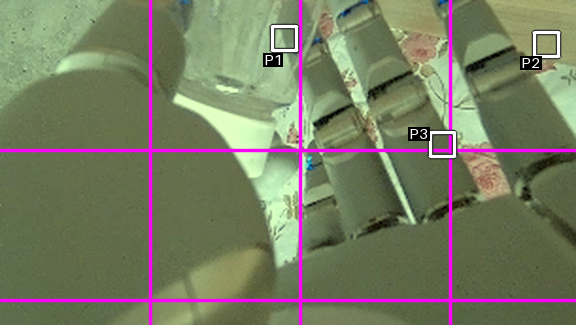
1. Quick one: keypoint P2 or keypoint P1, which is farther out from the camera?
keypoint P2
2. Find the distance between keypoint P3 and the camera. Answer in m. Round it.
0.11
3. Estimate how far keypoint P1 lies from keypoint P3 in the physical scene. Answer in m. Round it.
0.06
